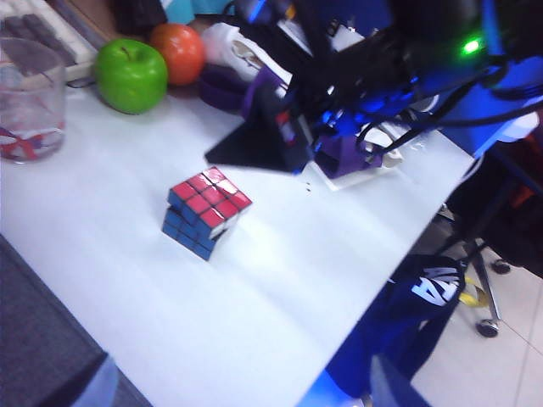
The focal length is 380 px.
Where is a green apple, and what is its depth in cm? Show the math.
Pixel: (131, 71)
Opposite edges: (131, 40), (131, 113)
Apparent size = 113 - 40 = 73 px
Actual size: about 8.1 cm
Distance = focal length * actual size / apparent size = 380 * 8.1 / 73 = 42.2 cm
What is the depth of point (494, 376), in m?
1.330
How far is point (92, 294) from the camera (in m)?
0.325
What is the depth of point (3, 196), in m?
0.349
